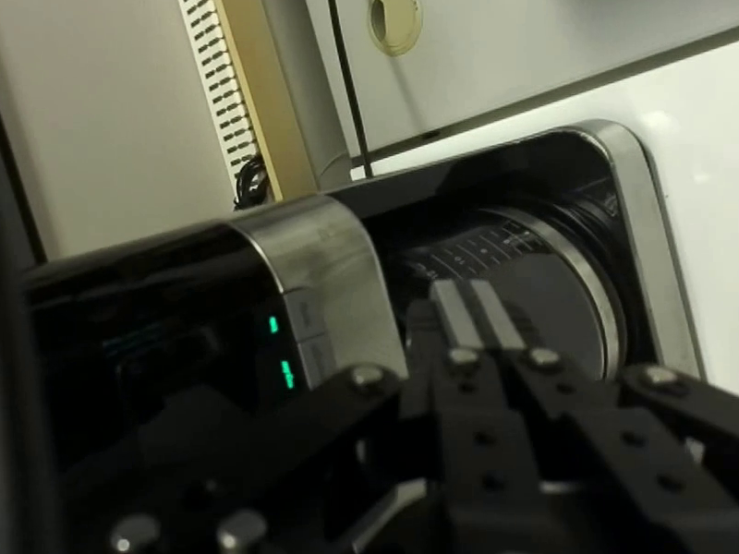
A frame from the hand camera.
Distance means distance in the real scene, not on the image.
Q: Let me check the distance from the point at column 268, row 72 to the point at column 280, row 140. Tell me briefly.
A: About 7.2 centimeters, straight-line.
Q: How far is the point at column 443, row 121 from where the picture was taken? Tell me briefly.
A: Estimated at 65.4 centimeters.
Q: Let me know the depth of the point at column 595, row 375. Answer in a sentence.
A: It's 34.6 centimeters away.
